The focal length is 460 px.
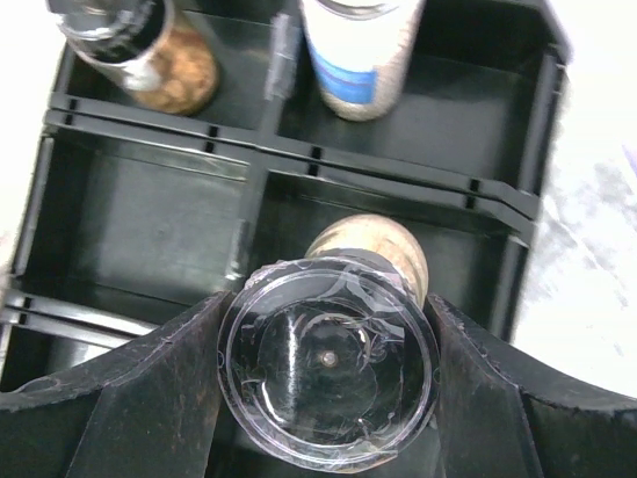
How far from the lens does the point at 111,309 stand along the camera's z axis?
283 millimetres

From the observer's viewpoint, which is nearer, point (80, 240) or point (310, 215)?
point (310, 215)

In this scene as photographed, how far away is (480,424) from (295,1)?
250mm

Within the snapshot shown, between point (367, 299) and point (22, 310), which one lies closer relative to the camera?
point (367, 299)

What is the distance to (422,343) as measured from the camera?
4.85 inches

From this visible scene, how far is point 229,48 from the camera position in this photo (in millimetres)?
353

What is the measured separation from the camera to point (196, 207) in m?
0.35

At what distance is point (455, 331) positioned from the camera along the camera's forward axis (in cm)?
10.6

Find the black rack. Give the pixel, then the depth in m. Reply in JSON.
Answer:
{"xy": [137, 222], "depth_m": 0.355}

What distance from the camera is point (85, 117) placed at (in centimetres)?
27.9

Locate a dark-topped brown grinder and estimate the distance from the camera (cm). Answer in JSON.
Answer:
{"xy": [137, 42], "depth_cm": 25.8}

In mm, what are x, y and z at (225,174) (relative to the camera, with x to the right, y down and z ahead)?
(-65, -45, 328)

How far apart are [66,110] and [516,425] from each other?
0.30 m

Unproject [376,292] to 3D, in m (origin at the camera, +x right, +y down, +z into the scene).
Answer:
(0.016, 0.015, 0.123)

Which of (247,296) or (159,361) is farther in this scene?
(247,296)

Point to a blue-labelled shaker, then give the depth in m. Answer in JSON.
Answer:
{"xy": [361, 44], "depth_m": 0.218}

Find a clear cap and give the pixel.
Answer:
(330, 373)

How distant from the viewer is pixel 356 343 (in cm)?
12.6

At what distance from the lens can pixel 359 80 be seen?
254 millimetres

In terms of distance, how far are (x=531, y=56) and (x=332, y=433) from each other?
0.28m

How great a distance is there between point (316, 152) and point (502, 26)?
0.14 m
